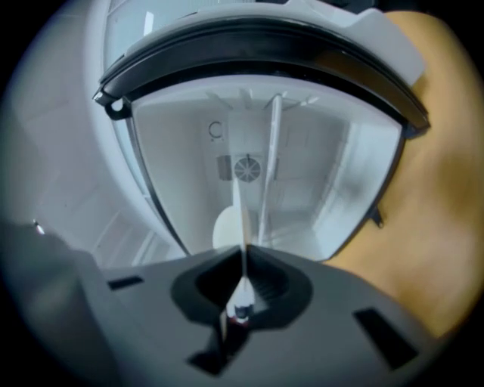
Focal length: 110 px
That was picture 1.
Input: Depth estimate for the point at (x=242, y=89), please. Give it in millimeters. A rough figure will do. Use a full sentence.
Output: Looking through the camera, the point at (x=242, y=89) is about 96 mm away.
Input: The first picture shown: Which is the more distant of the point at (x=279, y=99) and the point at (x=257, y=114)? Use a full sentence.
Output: Between the point at (x=279, y=99) and the point at (x=257, y=114), the more distant from the lens is the point at (x=257, y=114).
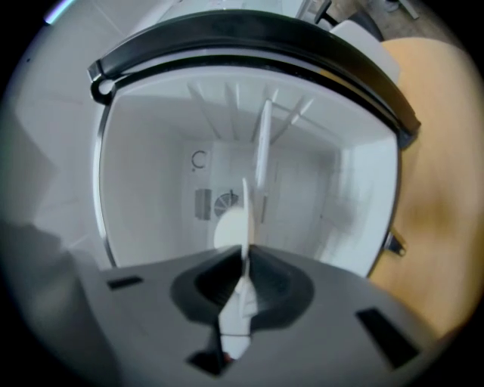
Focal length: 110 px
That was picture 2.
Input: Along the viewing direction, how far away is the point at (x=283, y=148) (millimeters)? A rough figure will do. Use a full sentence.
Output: The depth of the point at (x=283, y=148) is 271 mm.
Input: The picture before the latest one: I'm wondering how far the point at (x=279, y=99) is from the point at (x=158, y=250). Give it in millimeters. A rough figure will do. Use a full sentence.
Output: A string stretched from the point at (x=158, y=250) to the point at (x=279, y=99) would measure 2644 mm.
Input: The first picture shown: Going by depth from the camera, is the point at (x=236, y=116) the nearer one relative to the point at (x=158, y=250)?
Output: Yes
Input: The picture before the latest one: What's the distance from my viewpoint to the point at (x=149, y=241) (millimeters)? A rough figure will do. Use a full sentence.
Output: The z-distance from the camera to the point at (x=149, y=241) is 1537 mm.
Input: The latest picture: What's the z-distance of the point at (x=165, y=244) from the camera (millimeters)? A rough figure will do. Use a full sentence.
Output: The camera depth at the point at (x=165, y=244) is 206 mm.
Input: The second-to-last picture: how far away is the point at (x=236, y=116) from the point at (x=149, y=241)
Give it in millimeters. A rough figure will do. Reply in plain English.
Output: Straight-line distance, the point at (x=149, y=241) to the point at (x=236, y=116): 2316 mm.
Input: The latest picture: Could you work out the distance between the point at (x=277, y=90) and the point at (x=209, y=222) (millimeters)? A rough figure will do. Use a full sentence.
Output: The estimated distance from the point at (x=209, y=222) to the point at (x=277, y=90) is 304 mm.
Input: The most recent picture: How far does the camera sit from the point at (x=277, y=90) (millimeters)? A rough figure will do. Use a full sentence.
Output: The camera depth at the point at (x=277, y=90) is 87 mm.
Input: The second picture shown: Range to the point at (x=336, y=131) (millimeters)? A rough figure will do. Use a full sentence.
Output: The depth of the point at (x=336, y=131) is 133 mm.
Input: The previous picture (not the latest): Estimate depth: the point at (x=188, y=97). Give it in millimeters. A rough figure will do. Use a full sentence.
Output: The point at (x=188, y=97) is at a depth of 105 mm.
